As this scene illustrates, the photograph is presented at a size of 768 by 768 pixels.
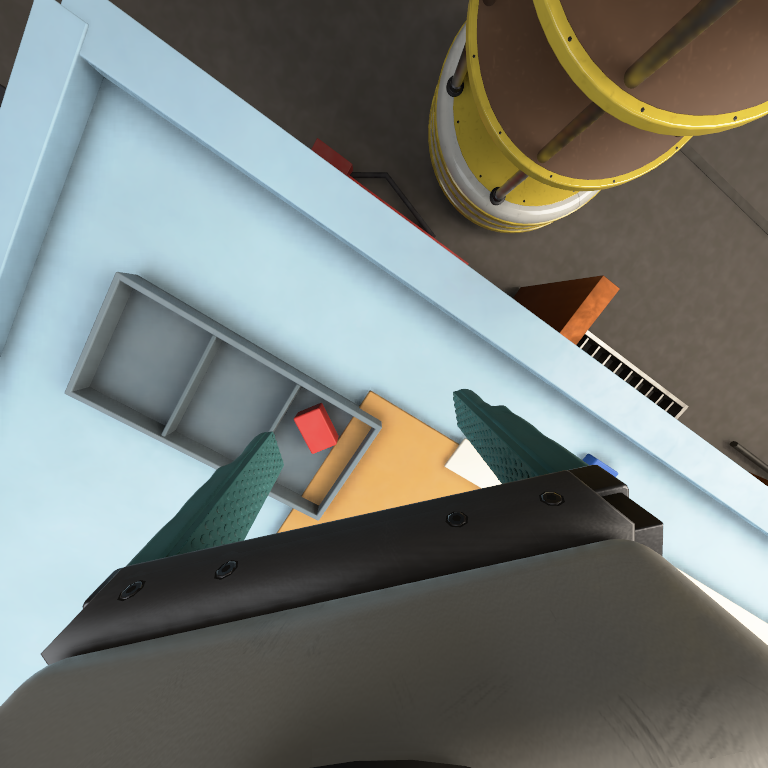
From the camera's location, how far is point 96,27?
304 millimetres

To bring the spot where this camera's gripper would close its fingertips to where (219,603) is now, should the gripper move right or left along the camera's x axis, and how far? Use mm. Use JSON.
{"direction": "left", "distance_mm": 20}

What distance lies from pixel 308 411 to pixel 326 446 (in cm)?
5.6

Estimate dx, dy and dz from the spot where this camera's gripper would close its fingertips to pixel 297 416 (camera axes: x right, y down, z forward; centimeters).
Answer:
(-10.9, 1.7, 22.9)

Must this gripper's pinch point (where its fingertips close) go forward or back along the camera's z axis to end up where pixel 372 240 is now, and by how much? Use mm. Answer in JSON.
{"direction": "forward", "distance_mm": 181}

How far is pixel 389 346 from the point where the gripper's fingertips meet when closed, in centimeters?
25.9

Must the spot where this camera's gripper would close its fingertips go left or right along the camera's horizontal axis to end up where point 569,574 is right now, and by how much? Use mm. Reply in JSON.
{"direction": "right", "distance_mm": 39}

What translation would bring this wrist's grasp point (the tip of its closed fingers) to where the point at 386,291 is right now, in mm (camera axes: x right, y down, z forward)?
(14, -154, 226)

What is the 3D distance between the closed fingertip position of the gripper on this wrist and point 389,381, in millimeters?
260

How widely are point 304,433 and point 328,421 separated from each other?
3.7cm

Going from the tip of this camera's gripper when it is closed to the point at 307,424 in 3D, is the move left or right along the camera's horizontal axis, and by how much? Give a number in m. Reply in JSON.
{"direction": "left", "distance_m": 0.096}

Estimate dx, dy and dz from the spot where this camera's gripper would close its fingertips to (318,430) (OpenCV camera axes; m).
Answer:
(-0.081, 0.037, 0.233)

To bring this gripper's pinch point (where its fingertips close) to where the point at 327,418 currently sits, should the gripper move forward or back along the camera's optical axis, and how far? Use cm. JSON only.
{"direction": "forward", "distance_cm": 24.4}

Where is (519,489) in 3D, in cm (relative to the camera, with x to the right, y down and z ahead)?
(3.1, 2.4, 6.9)

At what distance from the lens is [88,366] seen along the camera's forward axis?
0.391m

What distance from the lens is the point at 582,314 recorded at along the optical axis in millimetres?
761

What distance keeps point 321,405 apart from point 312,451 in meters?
0.066

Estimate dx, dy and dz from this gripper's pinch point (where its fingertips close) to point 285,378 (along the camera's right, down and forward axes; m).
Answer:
(-0.130, -0.035, 0.241)

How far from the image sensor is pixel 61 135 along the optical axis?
0.333 m

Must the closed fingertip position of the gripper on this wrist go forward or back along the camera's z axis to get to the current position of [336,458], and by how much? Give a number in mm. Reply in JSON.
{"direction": "forward", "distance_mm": 271}
